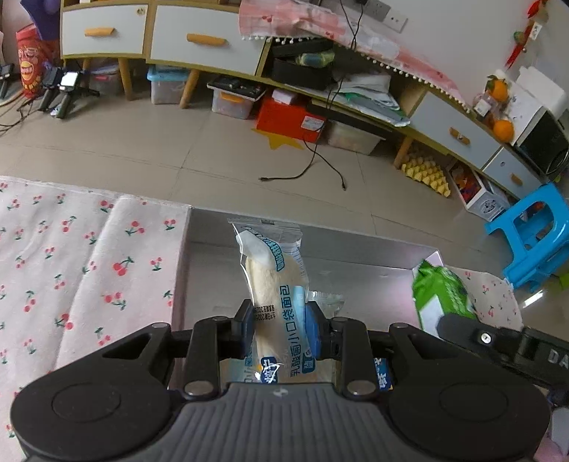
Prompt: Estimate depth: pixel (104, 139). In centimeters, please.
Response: about 69.5 cm

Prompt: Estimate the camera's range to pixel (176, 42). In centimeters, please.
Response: about 65.6 cm

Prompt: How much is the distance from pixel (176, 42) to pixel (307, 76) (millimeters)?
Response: about 427 mm

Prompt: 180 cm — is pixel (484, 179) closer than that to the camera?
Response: yes

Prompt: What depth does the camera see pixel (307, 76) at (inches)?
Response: about 29.7 in

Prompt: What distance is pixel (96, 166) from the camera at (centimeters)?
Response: about 63.1 cm

